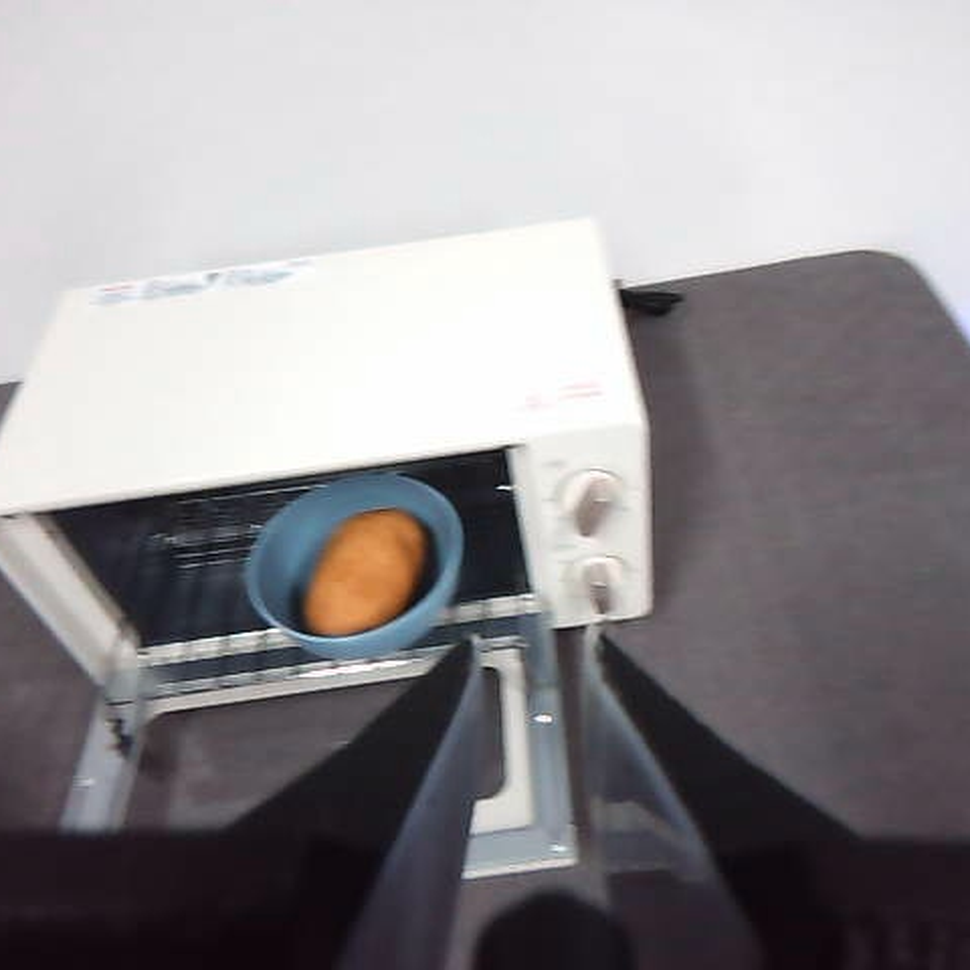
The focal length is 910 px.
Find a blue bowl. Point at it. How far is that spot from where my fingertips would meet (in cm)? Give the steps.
Where the fingertips would meet: pixel (540, 658), depth: about 13.4 cm
Blue bowl: pixel (279, 564), depth: about 54.7 cm
Forward = object depth - fingertip depth = 54.7 - 13.4 = 41.3 cm
Right of the fingertips: about -15.7 cm
Down from the fingertips: about 2.4 cm
Straight-line distance = sqrt(forward^2 + right^2 + down^2) = sqrt(41.3^2 + (-15.7)^2 + 2.4^2) = 44.2 cm
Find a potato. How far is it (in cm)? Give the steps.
Location: (366, 576)
Opposite edges: (340, 636), (395, 509)
Span in pixels = sqrt((395 - 340)^2 + (636 - 509)^2) = 138 px
Actual span: about 7.9 cm
Distance from the camera = focal length * actual span / span in pixels = 910 * 7.9 / 138 = 52.1 cm
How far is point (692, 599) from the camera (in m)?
0.641
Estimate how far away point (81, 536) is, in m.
0.537
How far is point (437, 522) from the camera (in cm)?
54.5
